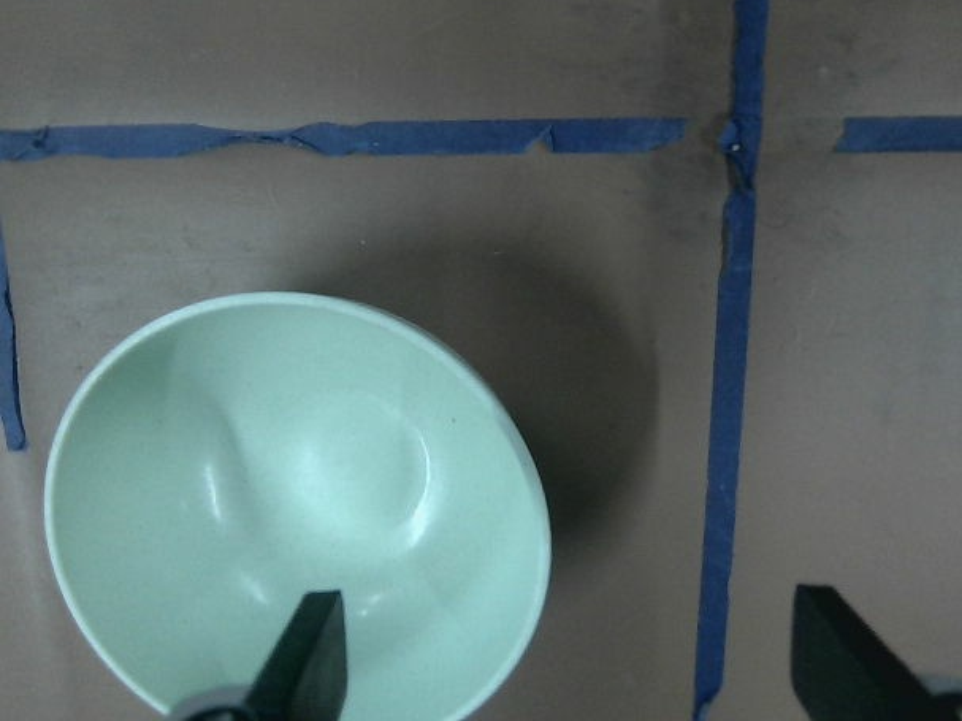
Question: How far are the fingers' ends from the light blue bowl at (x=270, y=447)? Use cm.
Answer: 12.4

